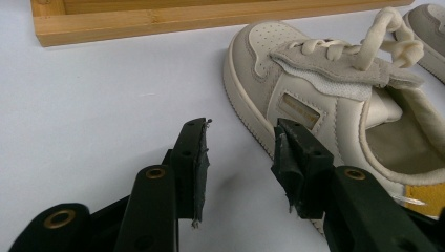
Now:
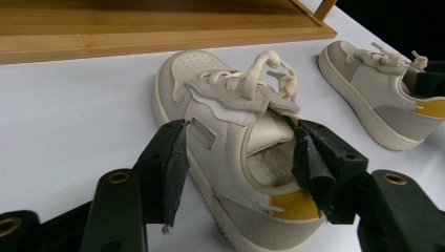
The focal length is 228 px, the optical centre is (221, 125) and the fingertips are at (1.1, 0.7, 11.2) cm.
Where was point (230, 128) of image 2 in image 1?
[340, 103]
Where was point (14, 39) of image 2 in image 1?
[87, 17]
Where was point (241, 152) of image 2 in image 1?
[360, 132]
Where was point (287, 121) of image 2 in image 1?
[392, 97]
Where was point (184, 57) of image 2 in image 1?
[260, 27]
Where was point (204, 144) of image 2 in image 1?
[301, 123]
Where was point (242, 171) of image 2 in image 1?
[364, 155]
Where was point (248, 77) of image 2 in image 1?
[367, 41]
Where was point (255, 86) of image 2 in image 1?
[375, 53]
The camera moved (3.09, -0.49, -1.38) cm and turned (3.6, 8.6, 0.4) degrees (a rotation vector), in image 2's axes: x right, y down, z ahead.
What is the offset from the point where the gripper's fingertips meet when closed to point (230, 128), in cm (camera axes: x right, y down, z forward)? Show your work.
Same point in image 1: (340, 103)
Lens distortion: small
Corrected for the turn = (340, 103) rotated by (-3.6, -8.6, -0.4) degrees = (299, 118)
Disparity in x = 299 - 230 = 69 px
Pixels from centre = 299 - 221 = 78 px
Depth = (focal length * move right - pixels from centre * move ahead) / disparity = (228 * 3.09 - 78 * (-1.38)) / 69 = (704.52 - (-107.64)) / 69 = 812.16 / 69 = 11.8 cm
Right of the camera = (x - centre x) * depth / focal length = (230 - 221) * 11.8 / 228 = 0.5 cm
Down from the camera = (y - centre y) * depth / focal length = (128 - 125) * 11.8 / 228 = 0.2 cm
Offset = (right, down, depth) - fingertips = (0.5, 0.2, 11.8) - (1.1, 0.7, 11.2) = (-0.6, -0.5, 0.6) cm
Between the fingers? maybe
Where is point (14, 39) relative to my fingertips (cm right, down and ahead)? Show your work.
Same point in image 1: (87, 17)
Lens distortion: small
Corrected for the turn = (87, 17) rotated by (-3.6, -8.6, -0.4) degrees = (40, 25)
Disparity in x = 40 - 14 = 26 px
Pixels from centre = 40 - 221 = -181 px
Depth = (focal length * move right - pixels from centre * move ahead) / disparity = (228 * 3.09 - (-181) * (-1.38)) / 26 = (704.52 - 249.78) / 26 = 454.74 / 26 = 17.5 cm
Right of the camera: about -16.1 cm
Down from the camera: about -6.7 cm
Offset = (right, down, depth) - fingertips = (-16.1, -6.7, 17.5) - (1.1, 0.7, 11.2) = (-17.2, -7.4, 6.3) cm
Between the fingers? no
